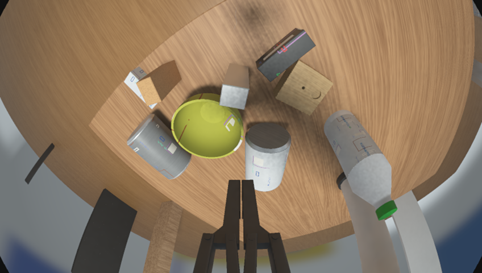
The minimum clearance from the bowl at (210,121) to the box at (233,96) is 1.2 cm.
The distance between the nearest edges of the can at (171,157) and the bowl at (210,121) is 2.4 cm.
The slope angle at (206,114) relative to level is 0 degrees.
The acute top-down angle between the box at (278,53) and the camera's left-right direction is 45 degrees.
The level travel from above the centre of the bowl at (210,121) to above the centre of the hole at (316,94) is 16.8 cm.
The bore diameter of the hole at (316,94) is 1.6 cm.
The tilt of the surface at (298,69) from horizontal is 0 degrees.
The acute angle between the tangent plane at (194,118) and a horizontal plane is 42 degrees.
